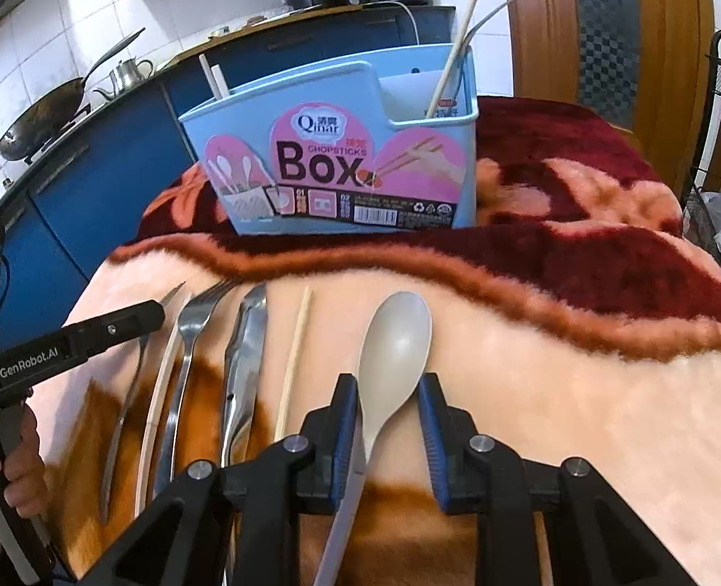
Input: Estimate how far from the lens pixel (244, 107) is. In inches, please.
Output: 6.0 in
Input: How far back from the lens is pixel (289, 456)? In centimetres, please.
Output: 7.1 cm
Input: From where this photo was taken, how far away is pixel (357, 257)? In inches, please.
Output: 7.2 in
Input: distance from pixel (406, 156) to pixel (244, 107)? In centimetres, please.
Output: 9.7 cm
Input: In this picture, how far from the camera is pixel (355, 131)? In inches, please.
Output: 6.0 in
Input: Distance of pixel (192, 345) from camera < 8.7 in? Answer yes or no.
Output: Yes
